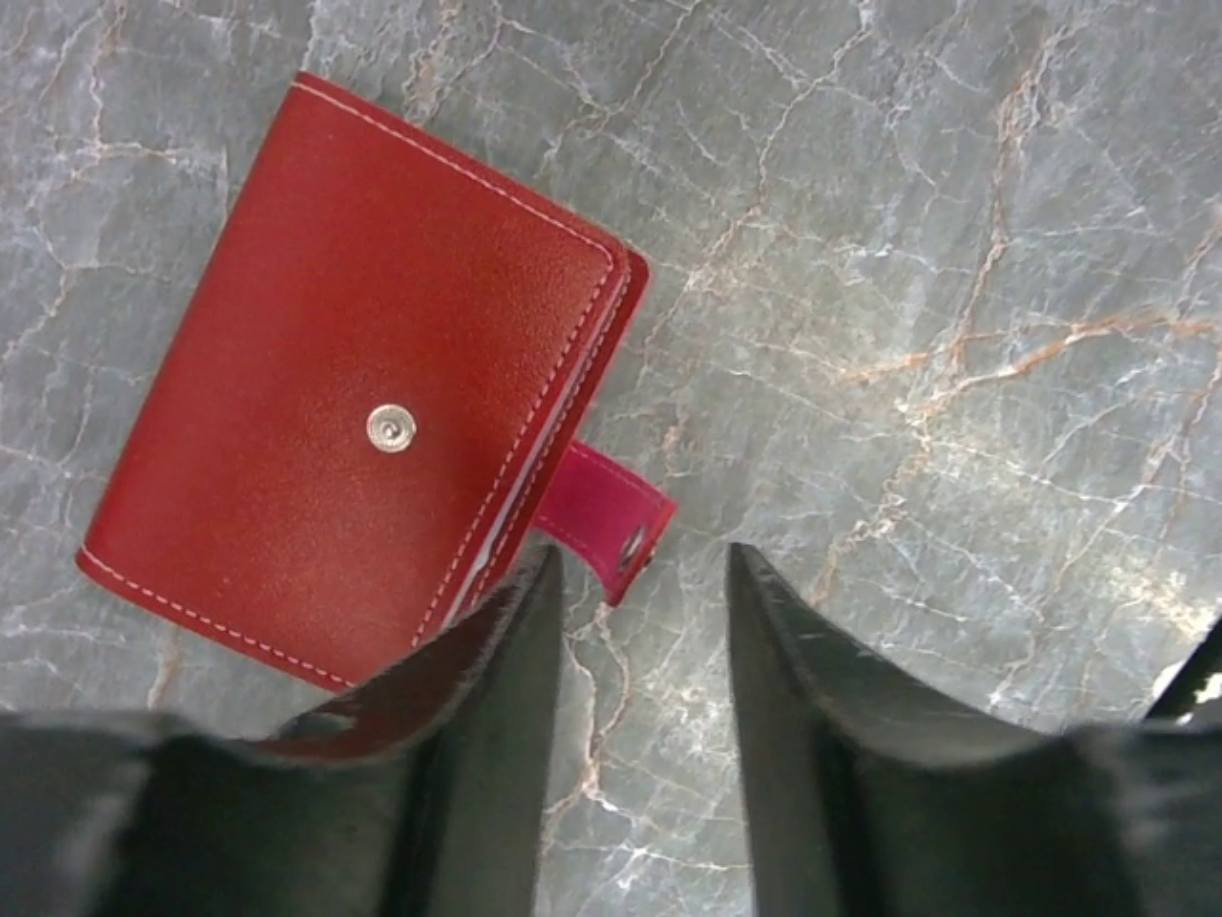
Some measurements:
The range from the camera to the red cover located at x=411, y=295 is 15.3 centimeters.
